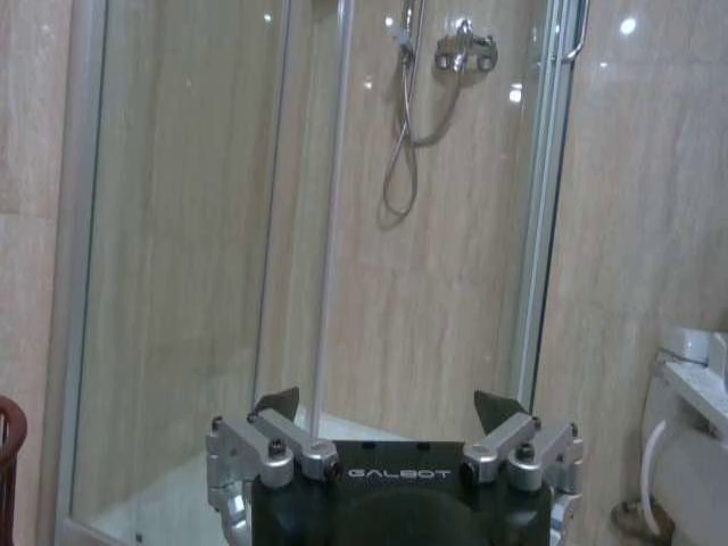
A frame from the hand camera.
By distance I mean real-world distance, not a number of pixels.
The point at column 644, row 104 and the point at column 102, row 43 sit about 145 centimetres from each other.
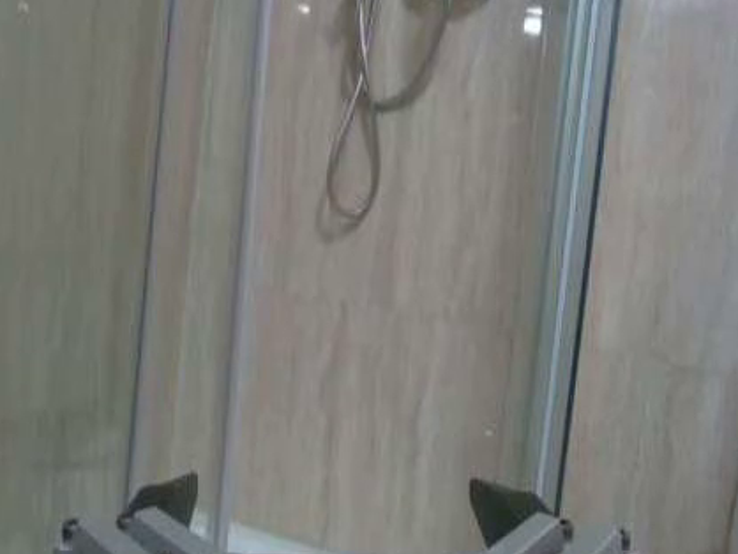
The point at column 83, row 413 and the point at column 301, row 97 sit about 86 centimetres from each other.
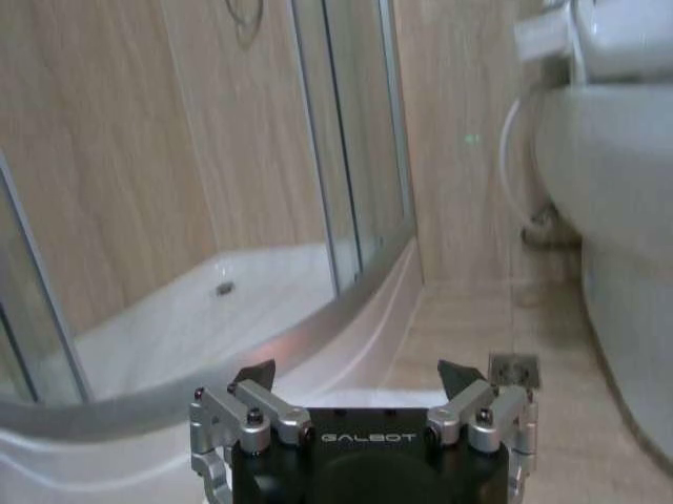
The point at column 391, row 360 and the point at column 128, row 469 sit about 57 centimetres from each other.
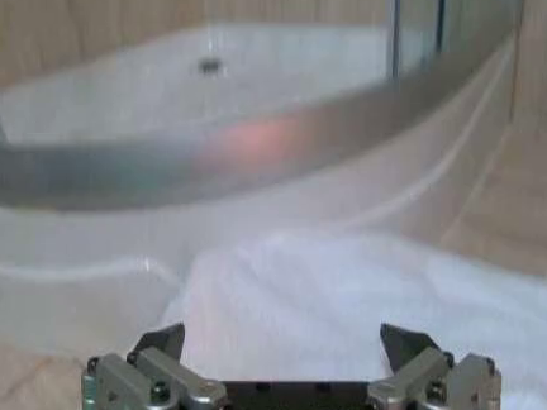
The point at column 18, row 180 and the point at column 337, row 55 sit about 71 centimetres from each other.
